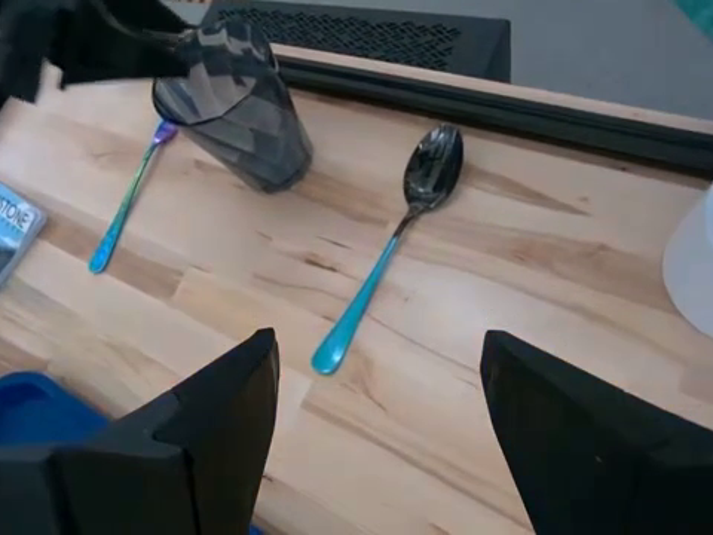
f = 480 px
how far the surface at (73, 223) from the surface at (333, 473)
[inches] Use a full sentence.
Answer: The direct distance between the surface at (73, 223) and the surface at (333, 473) works out to 14 in.
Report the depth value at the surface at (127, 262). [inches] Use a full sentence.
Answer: The camera sees the surface at (127, 262) at a depth of 17 in.
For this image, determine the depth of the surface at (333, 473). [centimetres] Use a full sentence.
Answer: From the viewpoint of this photo, the surface at (333, 473) is 32 cm away.
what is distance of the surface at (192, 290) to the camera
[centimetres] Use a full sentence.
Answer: The surface at (192, 290) is at a depth of 40 cm.
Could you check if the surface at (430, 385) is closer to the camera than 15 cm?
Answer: nope
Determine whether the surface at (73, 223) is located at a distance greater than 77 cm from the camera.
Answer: nope
